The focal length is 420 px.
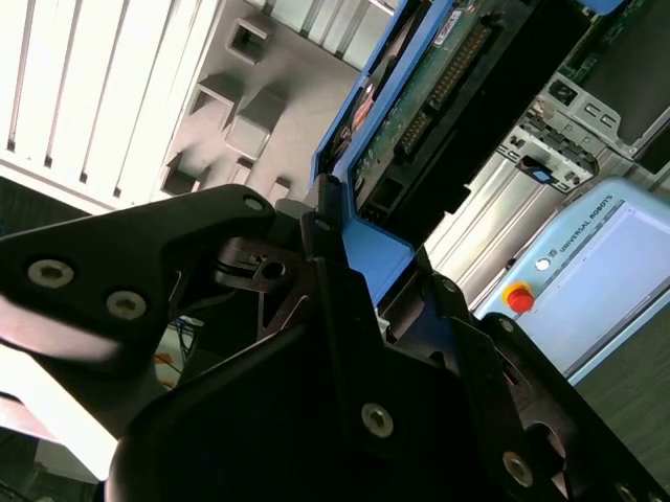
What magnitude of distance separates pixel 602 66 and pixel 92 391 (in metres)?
0.482

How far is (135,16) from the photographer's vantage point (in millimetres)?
397

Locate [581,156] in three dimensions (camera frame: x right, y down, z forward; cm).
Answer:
(20.3, -7.6, 33.8)

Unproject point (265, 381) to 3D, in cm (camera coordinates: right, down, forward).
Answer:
(-1.2, 2.3, 7.2)

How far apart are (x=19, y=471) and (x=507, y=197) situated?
2.427 metres

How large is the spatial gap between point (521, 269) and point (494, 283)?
6.5cm

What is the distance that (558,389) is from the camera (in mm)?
105

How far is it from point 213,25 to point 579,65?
361mm

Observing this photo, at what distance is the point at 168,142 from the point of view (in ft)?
1.510

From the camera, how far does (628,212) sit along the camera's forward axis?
46.3cm

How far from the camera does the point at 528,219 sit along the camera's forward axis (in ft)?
1.665

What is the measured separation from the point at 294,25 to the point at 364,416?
413mm

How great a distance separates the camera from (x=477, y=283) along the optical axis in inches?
22.01

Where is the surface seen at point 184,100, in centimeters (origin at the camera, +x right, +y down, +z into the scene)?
(-15.9, -15.8, 43.9)

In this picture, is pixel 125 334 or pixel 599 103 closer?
pixel 125 334

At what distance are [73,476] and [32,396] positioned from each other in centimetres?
251.4

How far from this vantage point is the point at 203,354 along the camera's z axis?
1.236 meters

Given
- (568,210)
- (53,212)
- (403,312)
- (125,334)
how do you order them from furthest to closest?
1. (53,212)
2. (568,210)
3. (403,312)
4. (125,334)

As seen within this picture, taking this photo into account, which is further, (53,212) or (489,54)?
(53,212)

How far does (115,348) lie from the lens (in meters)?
0.064

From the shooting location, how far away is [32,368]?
0.065 m

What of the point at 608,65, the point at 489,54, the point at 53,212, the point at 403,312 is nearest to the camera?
the point at 489,54
